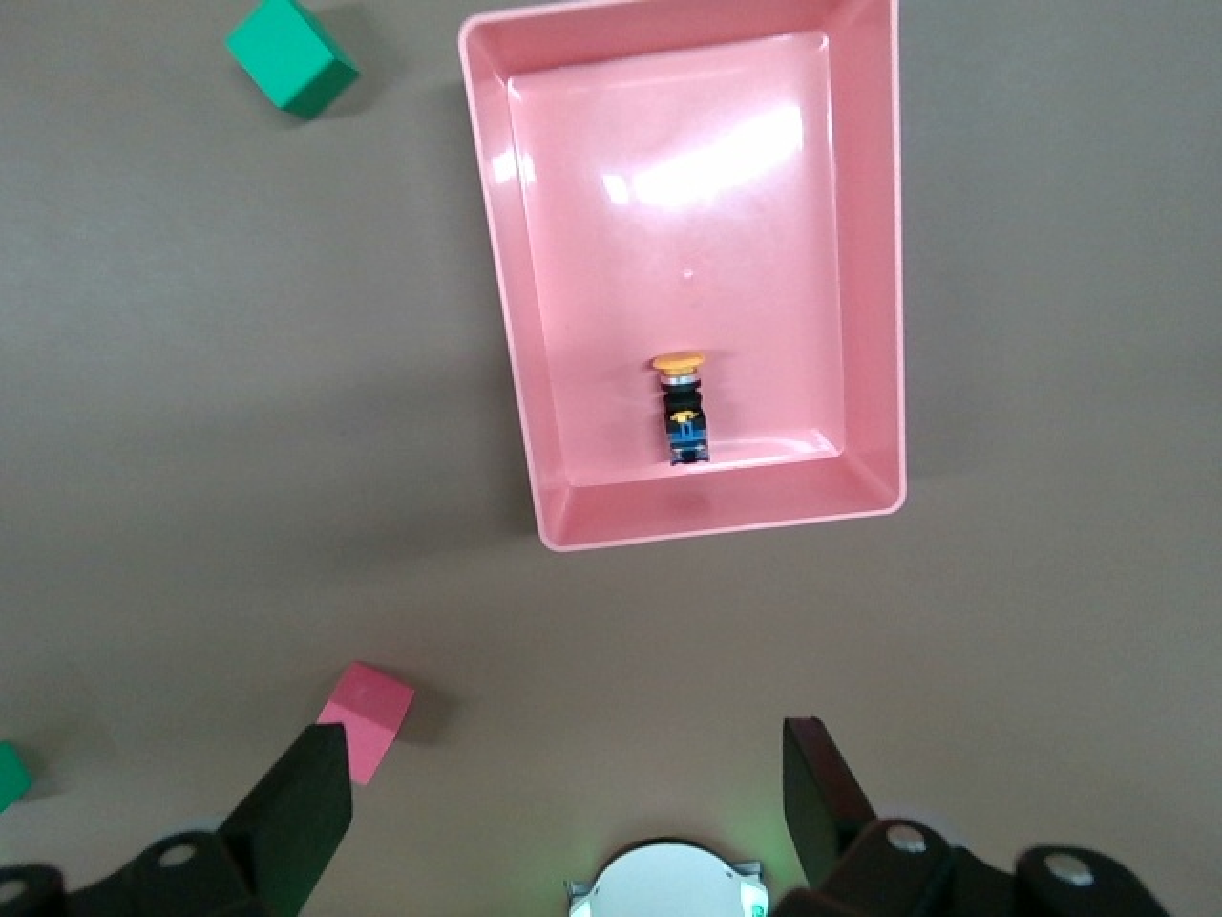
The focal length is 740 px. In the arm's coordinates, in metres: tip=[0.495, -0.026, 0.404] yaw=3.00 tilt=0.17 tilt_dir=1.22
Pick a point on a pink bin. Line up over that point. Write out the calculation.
Pink bin: at (690, 157)
Spot straight below the gripper: (614, 386)
Error right in the picture ≈ 0.055 m
Error up in the picture ≈ 0.160 m
Picture right, in the arm's axes = (cos(yaw), sin(yaw)) = (cos(3.00), sin(3.00)) = (-0.990, 0.141)
Picture up, in the arm's axes = (-sin(yaw), cos(yaw)) = (-0.141, -0.990)
Move = error right · picture right + error up · picture up = 0.055 · (-0.990, 0.141) + 0.160 · (-0.141, -0.990) = (-0.077, -0.151) m
New position = tip + move = (0.495, -0.026) + (-0.077, -0.151) = (0.418, -0.177) m
Length of the move = √((-0.077)² + (-0.151)²) = 0.169 m
Lined up before the move (within 0.02 m)? 0.169 ≥ 0.02, so no
